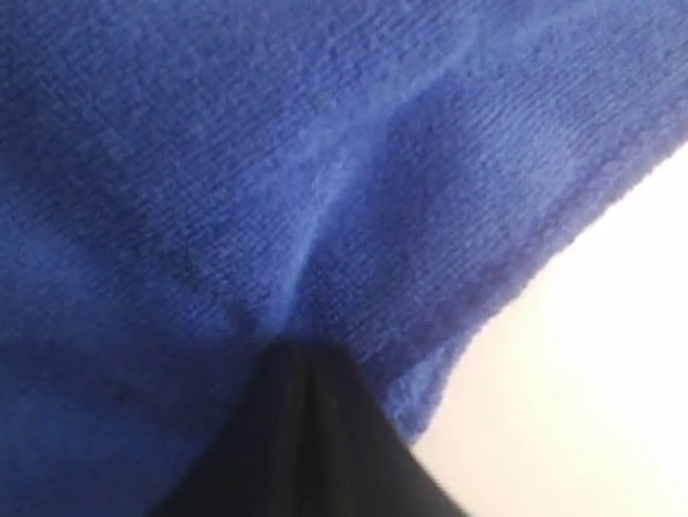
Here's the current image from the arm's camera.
Could you estimate how far the cloth at (118, 96) is from the camera? 0.099m
Could you check if the spot at (558, 394) is closer to the camera than 0.29m? True or false? true
Depth to the spot at (196, 453), please. 0.121m
Along the viewing direction, how far away is the spot at (249, 366)? 0.116m
